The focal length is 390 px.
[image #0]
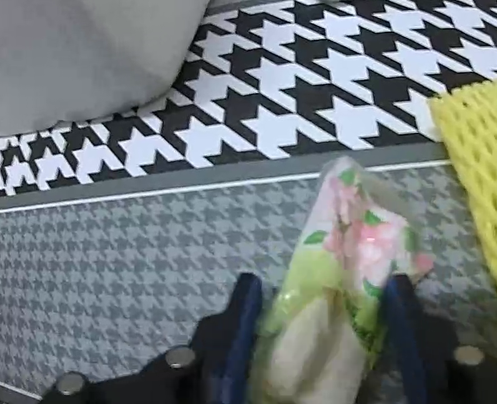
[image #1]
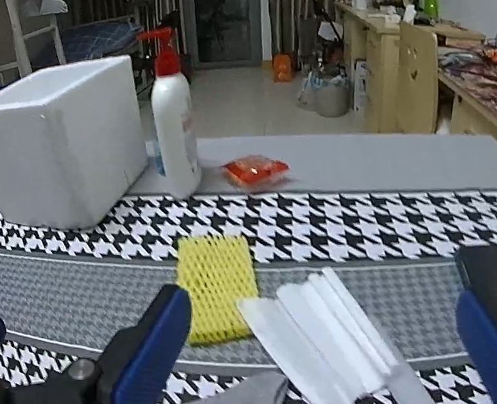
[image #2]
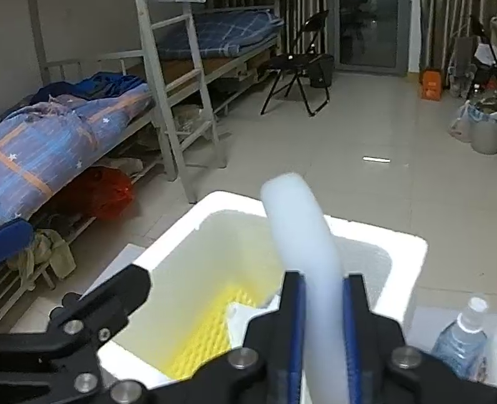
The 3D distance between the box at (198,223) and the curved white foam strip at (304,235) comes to 0.160 metres.
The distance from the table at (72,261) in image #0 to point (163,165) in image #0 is 0.068 metres.
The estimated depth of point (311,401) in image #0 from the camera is 0.095 metres.
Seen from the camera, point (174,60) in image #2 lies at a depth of 2.801 metres.
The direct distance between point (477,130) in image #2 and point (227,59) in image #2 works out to 1.815 metres.
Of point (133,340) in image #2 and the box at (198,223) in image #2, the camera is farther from the box at (198,223) in image #2.
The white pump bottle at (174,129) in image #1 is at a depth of 0.415 metres.
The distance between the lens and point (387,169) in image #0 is 0.147 metres.
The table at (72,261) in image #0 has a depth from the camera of 0.178 metres.
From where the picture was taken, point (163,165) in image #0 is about 0.183 metres away.
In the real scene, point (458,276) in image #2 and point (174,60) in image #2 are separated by 2.474 metres, point to point.
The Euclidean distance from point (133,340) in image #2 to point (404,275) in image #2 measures 0.182 metres.
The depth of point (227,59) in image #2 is 2.705 metres.
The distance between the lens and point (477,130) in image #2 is 1.997 metres.
